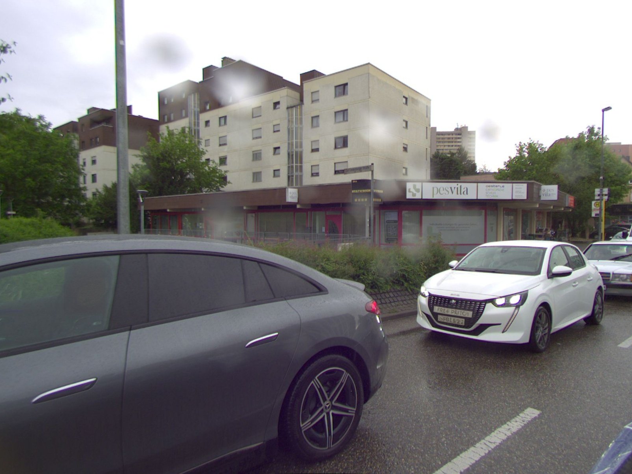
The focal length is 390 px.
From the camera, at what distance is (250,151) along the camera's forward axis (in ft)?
170

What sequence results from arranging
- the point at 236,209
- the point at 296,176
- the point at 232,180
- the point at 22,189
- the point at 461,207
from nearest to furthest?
the point at 461,207 → the point at 236,209 → the point at 22,189 → the point at 296,176 → the point at 232,180

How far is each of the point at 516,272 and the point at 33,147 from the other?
46.0 metres

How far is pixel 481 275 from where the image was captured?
18.3 ft

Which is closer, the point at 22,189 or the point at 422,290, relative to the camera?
the point at 422,290

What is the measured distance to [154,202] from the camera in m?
35.6

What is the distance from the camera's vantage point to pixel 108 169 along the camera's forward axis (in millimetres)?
60339

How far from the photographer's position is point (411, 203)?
70.2ft

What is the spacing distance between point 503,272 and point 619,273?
5.54m

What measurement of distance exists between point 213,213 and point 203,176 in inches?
458

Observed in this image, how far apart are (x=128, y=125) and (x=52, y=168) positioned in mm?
36750

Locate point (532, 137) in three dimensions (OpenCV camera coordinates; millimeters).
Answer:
(24608, -10903, 44015)

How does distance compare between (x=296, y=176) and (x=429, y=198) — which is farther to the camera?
(x=296, y=176)

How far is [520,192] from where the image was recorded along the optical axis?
20.6 m

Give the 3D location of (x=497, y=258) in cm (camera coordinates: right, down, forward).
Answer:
(328, 38, 702)

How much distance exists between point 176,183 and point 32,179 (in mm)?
13533

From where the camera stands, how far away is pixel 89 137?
62268 mm

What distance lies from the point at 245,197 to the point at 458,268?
22.9 meters

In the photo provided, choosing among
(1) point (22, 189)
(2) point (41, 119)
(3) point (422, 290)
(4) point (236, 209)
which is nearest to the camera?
(3) point (422, 290)

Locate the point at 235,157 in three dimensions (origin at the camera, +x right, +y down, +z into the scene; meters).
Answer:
(-11.09, -10.58, 53.88)

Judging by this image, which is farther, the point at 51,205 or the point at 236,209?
the point at 51,205

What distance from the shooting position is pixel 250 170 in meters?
52.0

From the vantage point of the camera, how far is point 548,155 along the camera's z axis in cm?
4096
